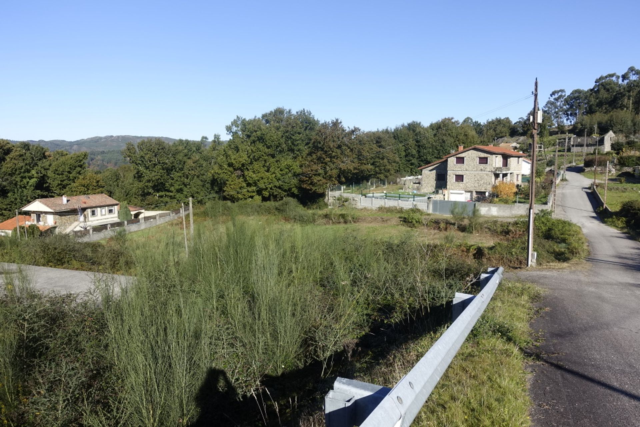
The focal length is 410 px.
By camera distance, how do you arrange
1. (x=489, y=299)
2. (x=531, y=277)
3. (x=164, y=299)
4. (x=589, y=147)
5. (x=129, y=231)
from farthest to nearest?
(x=589, y=147), (x=129, y=231), (x=531, y=277), (x=164, y=299), (x=489, y=299)

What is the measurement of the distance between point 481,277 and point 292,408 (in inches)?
88.4

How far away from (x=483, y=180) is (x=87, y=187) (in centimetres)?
3907

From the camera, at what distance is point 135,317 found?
382 centimetres

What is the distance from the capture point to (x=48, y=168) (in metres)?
41.3

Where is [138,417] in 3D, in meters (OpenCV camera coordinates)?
(-1.49, 1.68, 3.33)

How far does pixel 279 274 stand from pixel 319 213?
20.4 metres

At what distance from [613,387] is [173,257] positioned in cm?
583

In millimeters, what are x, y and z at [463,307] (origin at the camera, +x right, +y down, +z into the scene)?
(1133, 743, 3189)

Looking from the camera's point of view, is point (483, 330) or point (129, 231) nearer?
point (483, 330)

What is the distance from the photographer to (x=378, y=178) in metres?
54.1

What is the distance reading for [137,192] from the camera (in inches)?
1725

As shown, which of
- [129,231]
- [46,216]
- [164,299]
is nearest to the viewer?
[164,299]

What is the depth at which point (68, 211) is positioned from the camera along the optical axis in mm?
35000

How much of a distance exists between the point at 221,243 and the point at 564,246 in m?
12.2

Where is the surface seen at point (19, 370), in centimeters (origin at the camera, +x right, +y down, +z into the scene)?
(-315, 164, 424)

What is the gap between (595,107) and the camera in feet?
259

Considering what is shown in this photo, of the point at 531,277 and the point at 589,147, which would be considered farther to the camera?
the point at 589,147

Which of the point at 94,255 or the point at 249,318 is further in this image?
the point at 94,255

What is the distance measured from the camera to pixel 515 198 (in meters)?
30.5

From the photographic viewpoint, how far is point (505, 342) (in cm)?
394

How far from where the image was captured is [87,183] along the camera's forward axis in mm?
41844

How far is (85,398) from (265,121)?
76199mm
